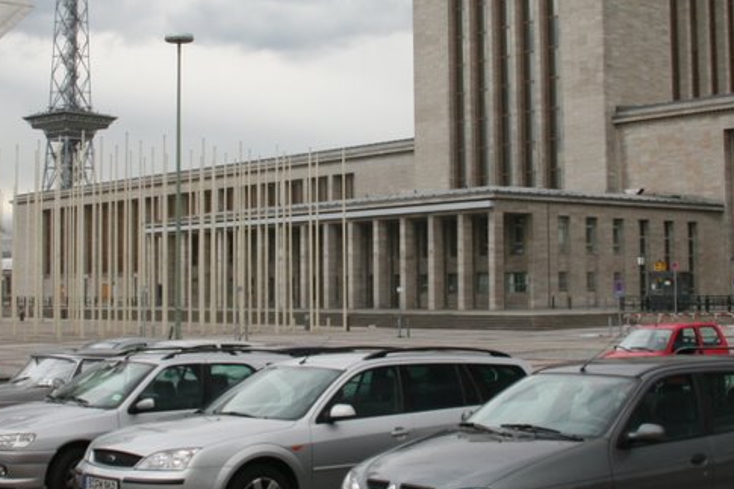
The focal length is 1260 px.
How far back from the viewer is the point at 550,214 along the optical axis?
68628 millimetres

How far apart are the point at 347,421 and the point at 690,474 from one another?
3101 mm

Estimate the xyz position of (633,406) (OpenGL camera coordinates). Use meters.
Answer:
(1.94, -1.18, -9.35)

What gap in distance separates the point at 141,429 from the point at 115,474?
26.9 inches

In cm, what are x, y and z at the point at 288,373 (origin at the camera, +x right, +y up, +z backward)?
(-75, -121, -1196)

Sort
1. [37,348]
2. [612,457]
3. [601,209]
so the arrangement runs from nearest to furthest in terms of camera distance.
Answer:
1. [612,457]
2. [37,348]
3. [601,209]

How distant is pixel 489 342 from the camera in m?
50.7

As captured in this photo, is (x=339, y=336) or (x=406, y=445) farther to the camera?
(x=339, y=336)

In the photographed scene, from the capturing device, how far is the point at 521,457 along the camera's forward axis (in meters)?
8.72

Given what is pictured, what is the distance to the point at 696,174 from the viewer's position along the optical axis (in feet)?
258

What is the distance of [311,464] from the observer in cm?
1093

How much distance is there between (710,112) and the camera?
78040 mm

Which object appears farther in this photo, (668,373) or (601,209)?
(601,209)

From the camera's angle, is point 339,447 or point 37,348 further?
point 37,348

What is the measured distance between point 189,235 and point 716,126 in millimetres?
32961

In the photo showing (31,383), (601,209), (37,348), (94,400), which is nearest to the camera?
(94,400)

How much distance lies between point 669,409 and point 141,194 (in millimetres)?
46916

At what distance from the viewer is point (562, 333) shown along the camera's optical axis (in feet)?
188

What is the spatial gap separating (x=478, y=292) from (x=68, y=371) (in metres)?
54.3

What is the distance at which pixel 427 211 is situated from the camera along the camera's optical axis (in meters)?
70.8

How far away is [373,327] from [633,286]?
54.0 ft

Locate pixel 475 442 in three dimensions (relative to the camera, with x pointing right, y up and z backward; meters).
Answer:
(0.78, -1.43, -9.23)

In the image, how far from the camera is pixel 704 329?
26.2 meters
